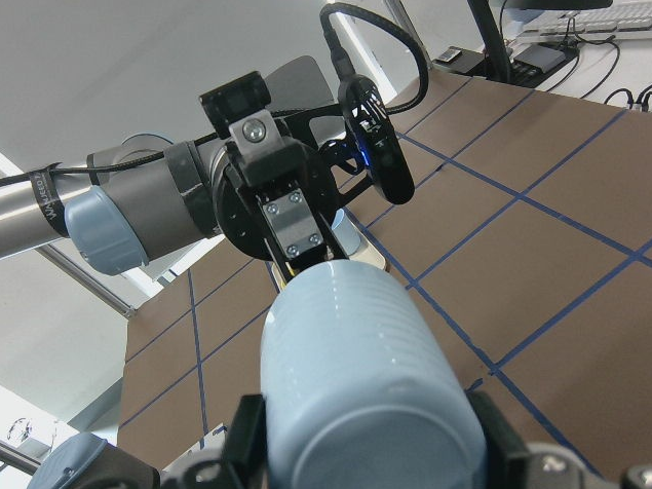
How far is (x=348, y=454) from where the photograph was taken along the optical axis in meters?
0.118

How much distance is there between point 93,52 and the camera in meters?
2.002

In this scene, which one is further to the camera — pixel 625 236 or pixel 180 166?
pixel 625 236

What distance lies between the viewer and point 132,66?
6.798 feet

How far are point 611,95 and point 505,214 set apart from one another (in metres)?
0.419

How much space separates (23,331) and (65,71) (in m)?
1.431

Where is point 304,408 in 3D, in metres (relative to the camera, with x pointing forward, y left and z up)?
(0.121, 0.005, -0.042)

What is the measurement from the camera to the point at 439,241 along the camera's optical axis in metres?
0.883

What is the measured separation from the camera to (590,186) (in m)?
0.759

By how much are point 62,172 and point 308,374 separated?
403mm

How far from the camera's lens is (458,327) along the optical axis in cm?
72.4

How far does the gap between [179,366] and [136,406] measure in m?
0.133

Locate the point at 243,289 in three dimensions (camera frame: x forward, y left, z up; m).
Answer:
(1.192, 0.205, -0.111)

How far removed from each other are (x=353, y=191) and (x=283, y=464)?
0.731ft

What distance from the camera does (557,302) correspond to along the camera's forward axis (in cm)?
65.3

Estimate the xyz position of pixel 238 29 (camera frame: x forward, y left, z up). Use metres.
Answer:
(2.147, 0.392, 0.966)

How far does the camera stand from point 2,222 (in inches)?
16.83

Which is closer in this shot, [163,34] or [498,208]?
[498,208]

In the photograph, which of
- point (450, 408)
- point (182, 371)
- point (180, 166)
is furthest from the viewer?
point (182, 371)

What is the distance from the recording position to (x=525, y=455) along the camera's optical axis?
113 millimetres

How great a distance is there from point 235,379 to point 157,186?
0.659 meters

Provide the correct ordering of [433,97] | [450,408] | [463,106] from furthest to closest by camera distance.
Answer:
1. [433,97]
2. [463,106]
3. [450,408]

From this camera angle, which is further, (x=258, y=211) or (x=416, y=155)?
(x=416, y=155)
